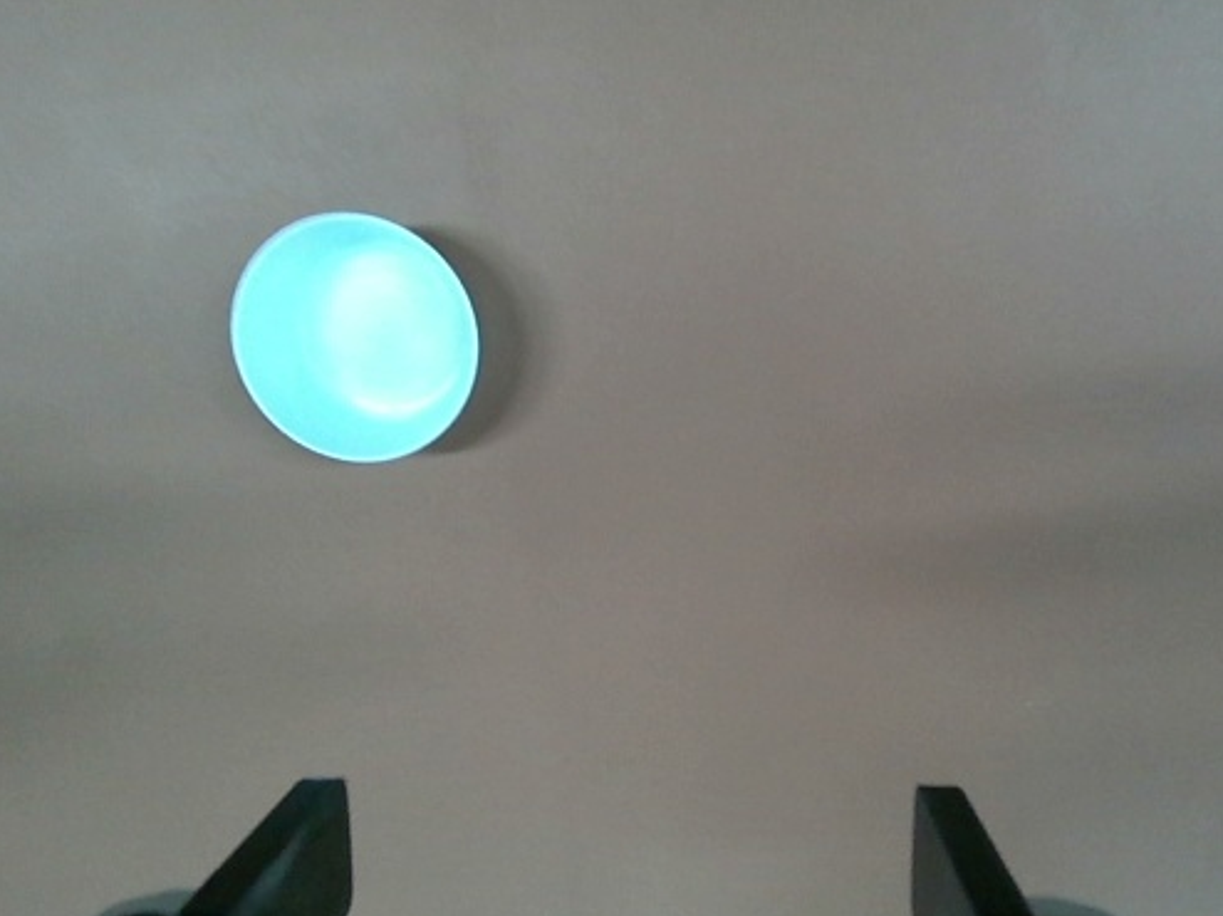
Q: I'm curious how wide the blue bowl is. In mm, please. No need to be exact. Just the number.
A: 123
Q: How far is the blue bowl from where the picture was taken in mm? No need to be exact. Just the number.
A: 497
